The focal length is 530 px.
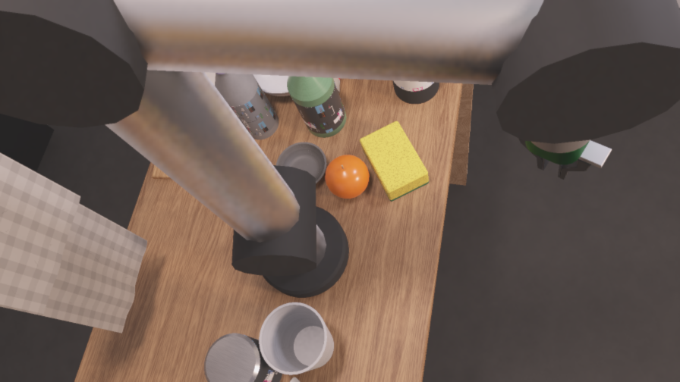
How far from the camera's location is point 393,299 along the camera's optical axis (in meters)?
0.76

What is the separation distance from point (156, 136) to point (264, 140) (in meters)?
0.53

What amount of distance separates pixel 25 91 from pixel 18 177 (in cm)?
28.0

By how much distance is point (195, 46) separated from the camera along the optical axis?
10.99 inches

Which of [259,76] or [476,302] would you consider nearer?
[259,76]

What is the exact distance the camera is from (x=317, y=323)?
2.407ft

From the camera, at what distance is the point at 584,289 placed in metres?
1.50

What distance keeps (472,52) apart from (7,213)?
0.46 m

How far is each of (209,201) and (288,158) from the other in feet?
1.25

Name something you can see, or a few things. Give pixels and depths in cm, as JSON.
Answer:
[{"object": "sponge", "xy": [395, 161], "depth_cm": 79.1}, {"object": "cup", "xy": [295, 339], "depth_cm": 75.6}, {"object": "bottle", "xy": [248, 103], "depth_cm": 79.9}]

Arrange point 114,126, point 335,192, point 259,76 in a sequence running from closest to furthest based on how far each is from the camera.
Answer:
1. point 114,126
2. point 335,192
3. point 259,76

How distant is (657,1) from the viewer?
266 mm

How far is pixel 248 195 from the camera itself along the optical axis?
500 millimetres

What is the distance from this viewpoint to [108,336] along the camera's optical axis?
2.684 feet

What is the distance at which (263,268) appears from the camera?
0.66 meters

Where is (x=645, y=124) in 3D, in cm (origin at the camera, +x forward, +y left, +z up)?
(164.3, -95.6, 20.8)

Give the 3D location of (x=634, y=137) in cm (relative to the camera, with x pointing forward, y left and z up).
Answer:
(163.5, -91.6, 16.7)

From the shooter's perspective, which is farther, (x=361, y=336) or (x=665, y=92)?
(x=361, y=336)
